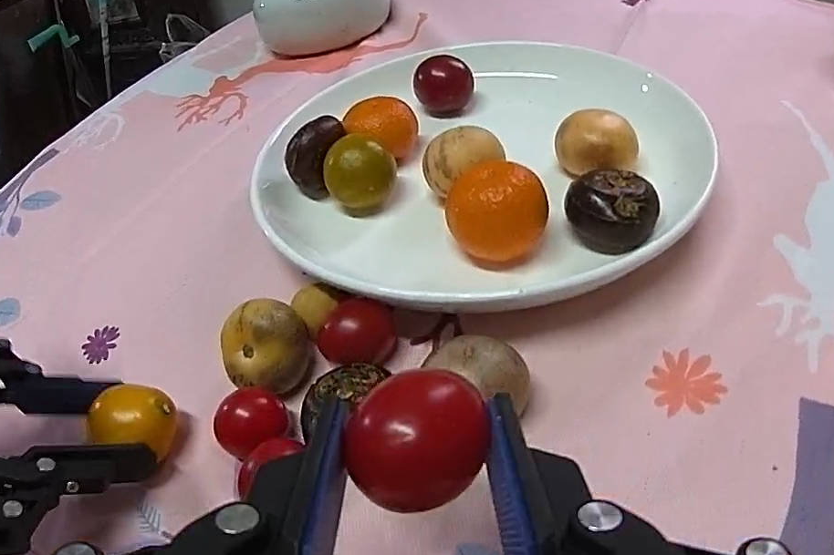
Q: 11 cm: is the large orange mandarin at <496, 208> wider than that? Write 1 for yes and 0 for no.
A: 0
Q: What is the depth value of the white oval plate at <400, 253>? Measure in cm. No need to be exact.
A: 28 cm
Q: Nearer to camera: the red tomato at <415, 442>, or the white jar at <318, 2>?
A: the red tomato
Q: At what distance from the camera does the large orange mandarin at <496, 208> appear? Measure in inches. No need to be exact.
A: 9 in
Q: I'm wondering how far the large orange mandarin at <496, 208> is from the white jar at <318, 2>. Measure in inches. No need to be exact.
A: 14 in
